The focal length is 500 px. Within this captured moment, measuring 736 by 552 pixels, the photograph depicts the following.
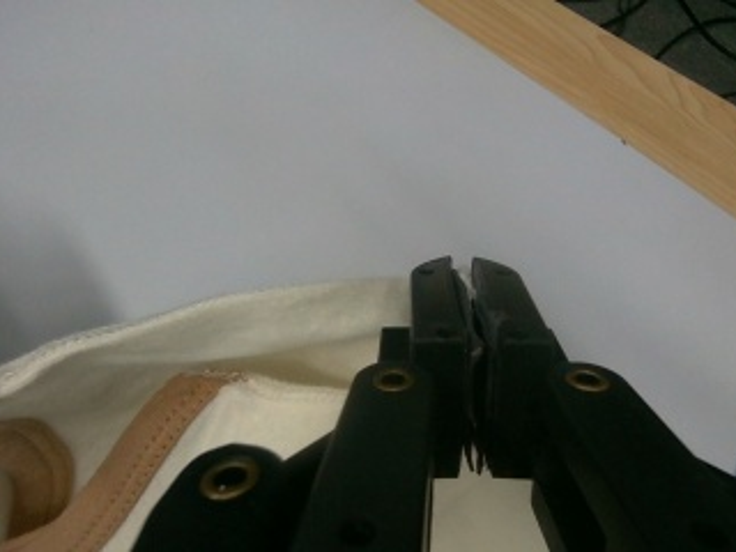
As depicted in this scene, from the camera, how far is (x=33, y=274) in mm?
250

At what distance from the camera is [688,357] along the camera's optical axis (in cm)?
19.8

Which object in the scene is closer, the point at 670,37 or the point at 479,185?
the point at 479,185

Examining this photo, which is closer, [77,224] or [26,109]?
[77,224]

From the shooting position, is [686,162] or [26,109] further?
[26,109]

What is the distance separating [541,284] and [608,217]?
0.053 m

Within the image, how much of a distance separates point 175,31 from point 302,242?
0.641 ft

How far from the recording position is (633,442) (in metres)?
0.060

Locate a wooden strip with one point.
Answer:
(704, 127)

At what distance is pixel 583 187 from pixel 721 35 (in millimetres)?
1421

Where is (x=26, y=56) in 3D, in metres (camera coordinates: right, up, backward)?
(-0.216, 0.140, -0.336)

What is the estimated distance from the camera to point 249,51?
1.054 feet

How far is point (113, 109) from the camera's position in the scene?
11.97 inches

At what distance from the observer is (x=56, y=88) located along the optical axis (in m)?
0.317

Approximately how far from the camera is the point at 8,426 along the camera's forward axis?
0.152 meters

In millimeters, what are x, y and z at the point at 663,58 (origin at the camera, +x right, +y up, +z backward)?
(760, 560, -1217)

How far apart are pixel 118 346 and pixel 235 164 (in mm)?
144

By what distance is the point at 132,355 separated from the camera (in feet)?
0.513
